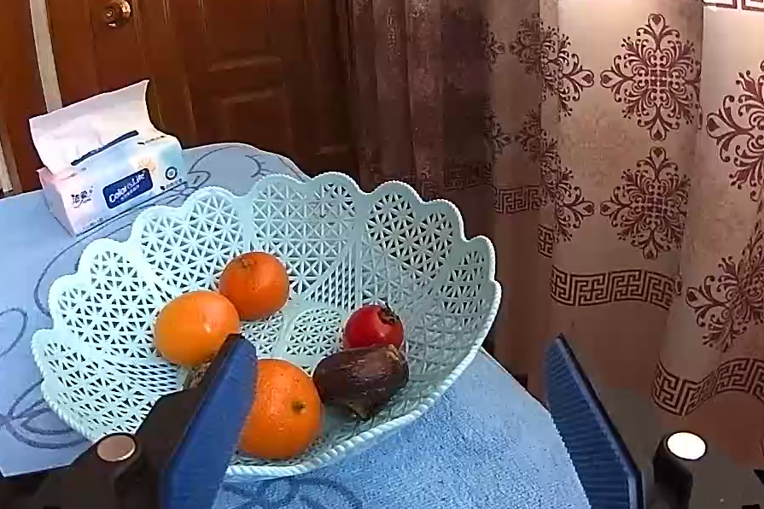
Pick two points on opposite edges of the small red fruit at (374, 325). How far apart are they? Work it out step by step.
Actual span ≈ 2.7 cm
Edge pixels: (344, 326), (402, 325)
Apparent span = √((402 - 344)² + (326 - 325)²) = 58 px
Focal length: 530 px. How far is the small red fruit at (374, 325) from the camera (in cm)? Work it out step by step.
Distance from the camera = focal length · actual span / apparent span = 530 · 2.7 / 58 = 24.7 cm
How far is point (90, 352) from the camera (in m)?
0.215
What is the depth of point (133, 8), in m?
1.122
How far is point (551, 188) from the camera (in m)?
0.673
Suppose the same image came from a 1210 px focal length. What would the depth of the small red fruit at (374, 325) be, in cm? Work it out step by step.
Distance from the camera = focal length · actual span / apparent span = 1210 · 2.7 / 58 = 56.3 cm
